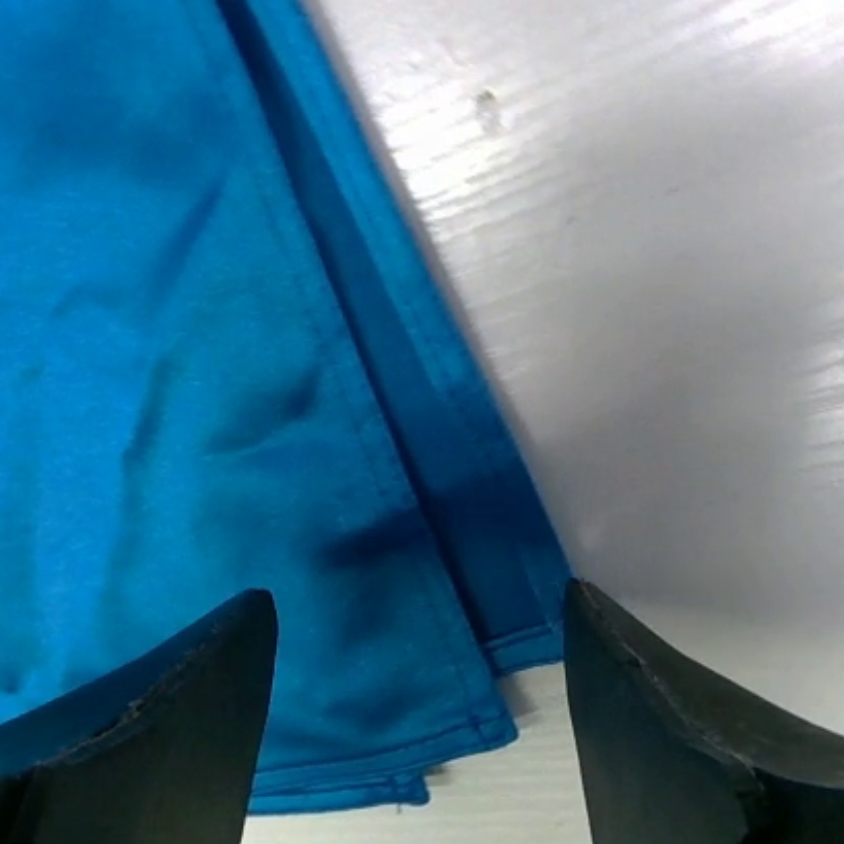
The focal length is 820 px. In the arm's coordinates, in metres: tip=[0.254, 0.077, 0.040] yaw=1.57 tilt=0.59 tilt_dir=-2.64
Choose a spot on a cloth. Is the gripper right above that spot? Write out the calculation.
Cloth: at (126, 366)
Where the gripper would land: (446, 567)
Error right in the picture ≈ -0.068 m
Error up in the picture ≈ 0.039 m
Picture right, in the arm's axes = (cos(yaw), sin(yaw)) = (cos(1.57), sin(1.57)) = (0.001, 1.000)
Picture up, in the arm's axes = (-sin(yaw), cos(yaw)) = (-1.000, 0.001)
Move = error right * picture right + error up * picture up = -0.068 * (0.001, 1.000) + 0.039 * (-1.000, 0.001) = (-0.039, -0.068) m
Goal = tip + move = (0.254, 0.077) + (-0.039, -0.068) = (0.215, 0.009) m
Distance to move = sqrt((-0.039)^2 + (-0.068)^2) = 0.078 m
Lined up (within 0.02 m)? 0.078 >= 0.02, so no
